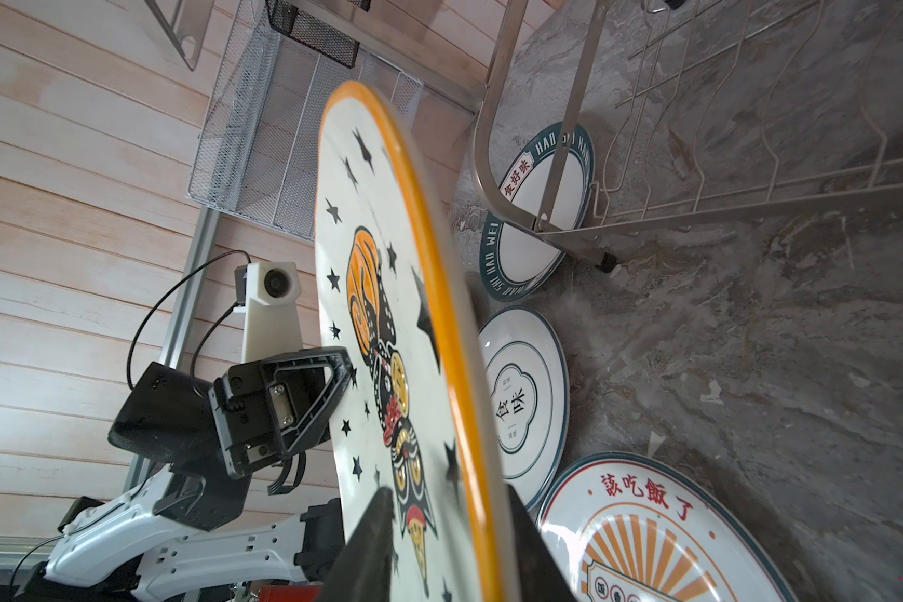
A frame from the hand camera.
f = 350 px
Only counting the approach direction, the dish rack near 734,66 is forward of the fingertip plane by 9.2 inches.
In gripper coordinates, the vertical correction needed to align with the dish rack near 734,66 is 4.8 inches up.
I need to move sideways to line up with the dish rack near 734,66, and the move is 8.1 inches to the right.
